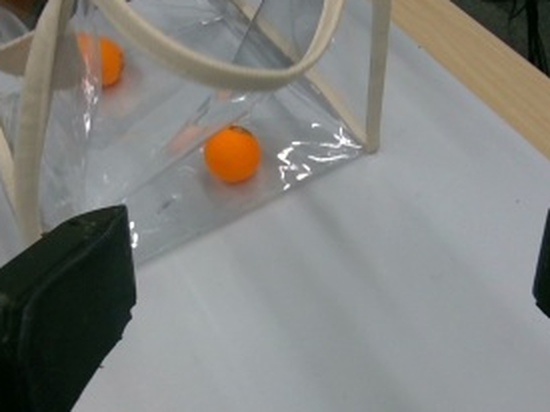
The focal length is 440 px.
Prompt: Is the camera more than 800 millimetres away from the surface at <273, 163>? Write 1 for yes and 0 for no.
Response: 0

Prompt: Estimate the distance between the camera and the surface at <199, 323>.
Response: Approximately 274 millimetres

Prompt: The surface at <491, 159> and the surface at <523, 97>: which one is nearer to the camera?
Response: The surface at <491, 159>

